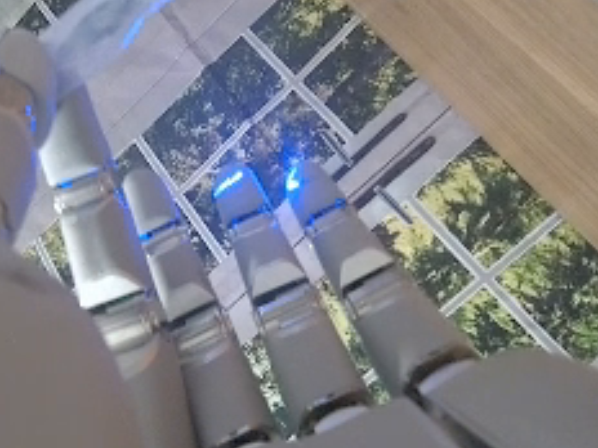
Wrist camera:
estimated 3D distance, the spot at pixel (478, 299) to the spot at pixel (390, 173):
16 cm
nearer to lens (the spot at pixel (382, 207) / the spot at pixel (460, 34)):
the spot at pixel (460, 34)
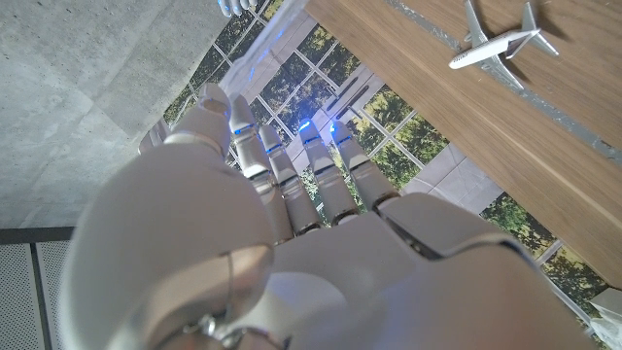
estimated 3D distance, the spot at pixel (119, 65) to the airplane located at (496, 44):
111 cm
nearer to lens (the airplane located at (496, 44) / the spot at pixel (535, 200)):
the airplane located at (496, 44)
